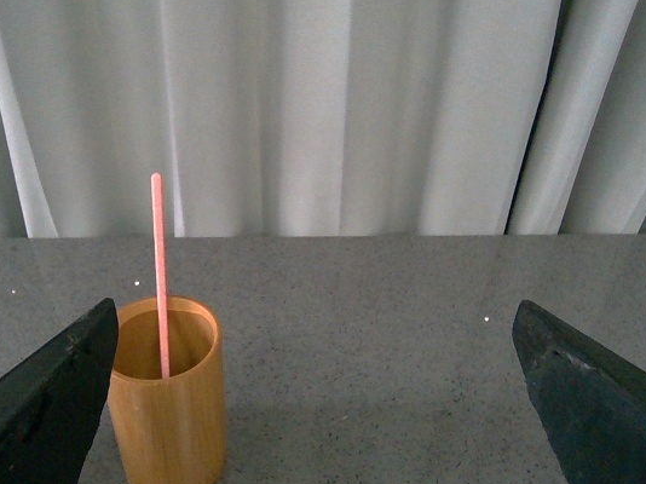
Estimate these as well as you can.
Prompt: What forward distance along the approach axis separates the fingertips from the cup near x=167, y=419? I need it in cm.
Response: 11.4 cm

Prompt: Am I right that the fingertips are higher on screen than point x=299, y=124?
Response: No

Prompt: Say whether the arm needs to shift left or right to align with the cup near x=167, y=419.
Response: Left

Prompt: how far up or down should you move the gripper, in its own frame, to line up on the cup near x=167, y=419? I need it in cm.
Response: 19.3 cm down

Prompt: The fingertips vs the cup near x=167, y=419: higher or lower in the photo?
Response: Higher

